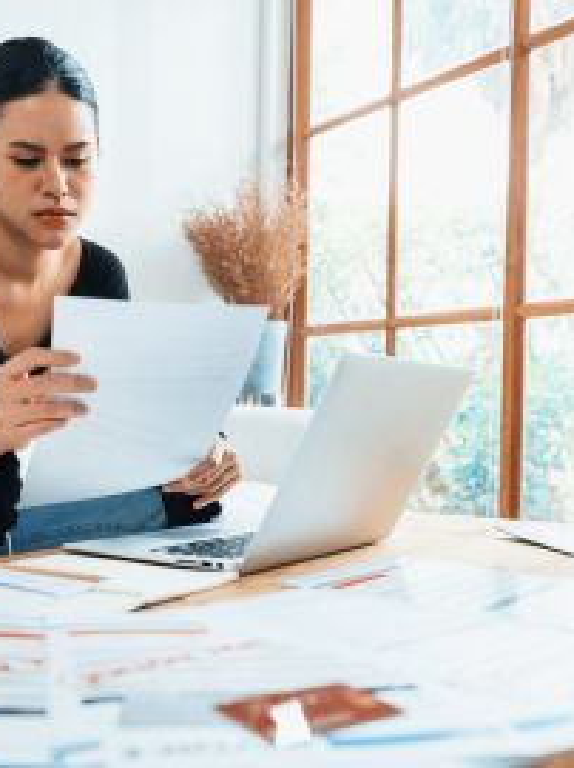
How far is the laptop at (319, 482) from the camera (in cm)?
91.1
